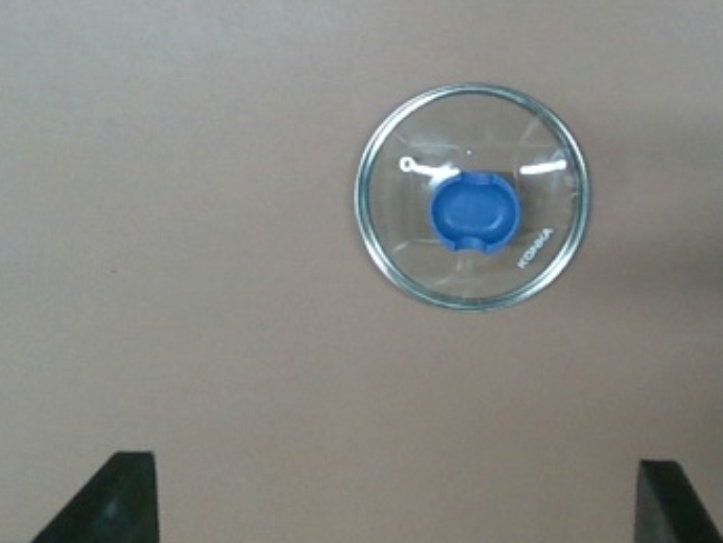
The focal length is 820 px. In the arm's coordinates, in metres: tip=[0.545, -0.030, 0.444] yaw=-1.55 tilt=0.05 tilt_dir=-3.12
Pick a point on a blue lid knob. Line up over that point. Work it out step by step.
Blue lid knob: at (476, 206)
Spot straight below the gripper: (433, 211)
Error right in the image ≈ 0.029 m
Error up in the image ≈ 0.004 m
Image right, in the arm's axes = (cos(yaw), sin(yaw)) = (cos(-1.55), sin(-1.55)) = (0.021, -1.000)
Image up, in the arm's axes = (-sin(yaw), cos(yaw)) = (1.000, 0.021)
Move = error right × image right + error up × image up = 0.029 × (0.021, -1.000) + 0.004 × (1.000, 0.021) = (0.005, -0.029) m
Target = tip + move = (0.545, -0.030) + (0.005, -0.029) = (0.550, -0.059) m
Distance to move = √(0.005² + (-0.029)²) = 0.029 m
Lined up before the move (within 0.02 m)? 0.029 ≥ 0.02, so no
